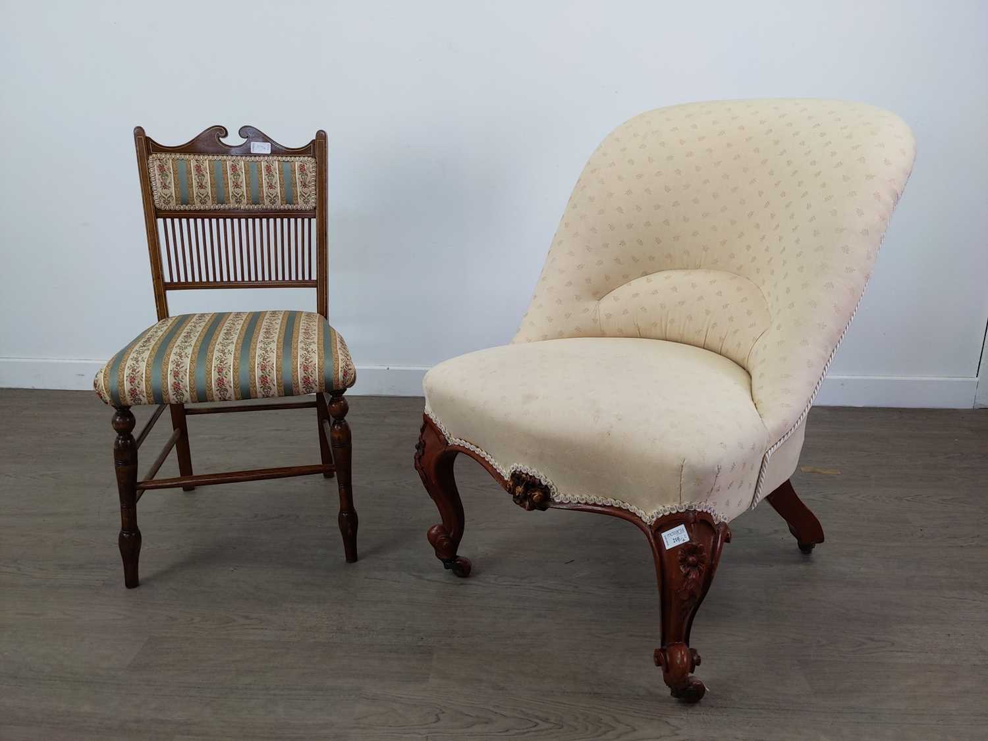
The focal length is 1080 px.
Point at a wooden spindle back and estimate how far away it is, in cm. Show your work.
Location: (234, 215)
Endpoints: (141, 195), (325, 230)
Apparent span = √((325 - 141)² + (230 - 195)²) = 187 px
Real span ≈ 33.9 cm
Distance = focal length × real span / apparent span = 1080 × 33.9 / 187 = 195.8 cm
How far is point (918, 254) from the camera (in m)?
2.406
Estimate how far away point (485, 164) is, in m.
2.403
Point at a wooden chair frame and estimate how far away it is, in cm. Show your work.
Location: (231, 272)
Endpoints: (136, 584), (247, 130)
Apparent span = √((247 - 136)² + (584 - 130)²) = 467 px
Real span ≈ 85.6 cm
Distance = focal length × real span / apparent span = 1080 × 85.6 / 467 = 198.0 cm
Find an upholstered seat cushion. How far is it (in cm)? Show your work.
Location: (610, 421)
Endpoints: (424, 385), (765, 448)
Apparent span = √((765 - 424)² + (448 - 385)²) = 347 px
Real span ≈ 47.2 cm
Distance = focal length × real span / apparent span = 1080 × 47.2 / 347 = 146.9 cm
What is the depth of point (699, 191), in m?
1.749
